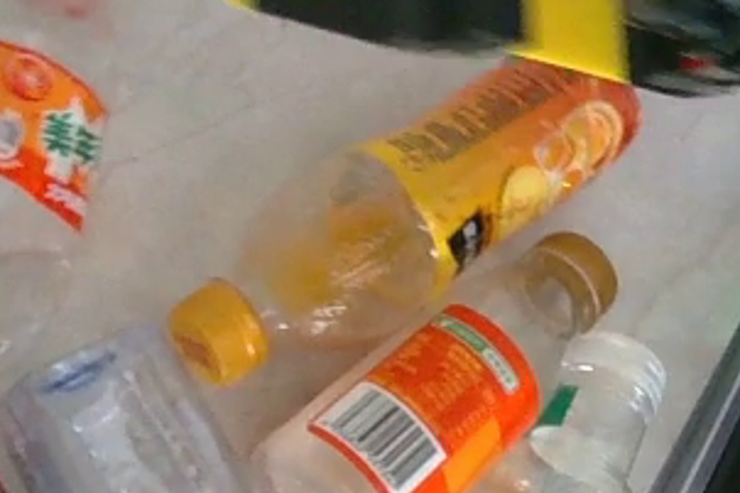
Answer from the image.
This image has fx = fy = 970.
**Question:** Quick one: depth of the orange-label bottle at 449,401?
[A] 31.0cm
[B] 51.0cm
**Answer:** [A]

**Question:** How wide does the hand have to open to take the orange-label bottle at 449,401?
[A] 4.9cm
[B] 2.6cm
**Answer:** [A]

